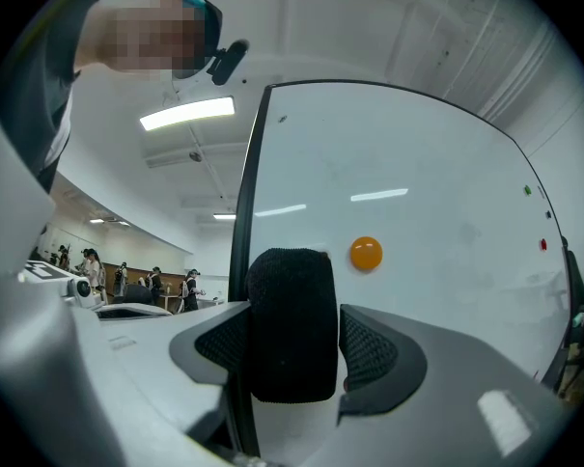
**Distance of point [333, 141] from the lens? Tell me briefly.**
Point [333, 141] is at a depth of 18.0 cm.

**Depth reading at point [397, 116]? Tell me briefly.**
Measured from the camera, point [397, 116] is 19.6 cm away.

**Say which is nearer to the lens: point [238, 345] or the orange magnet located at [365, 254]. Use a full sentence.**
In this photo, of point [238, 345] and the orange magnet located at [365, 254], the one closer to the camera is point [238, 345].

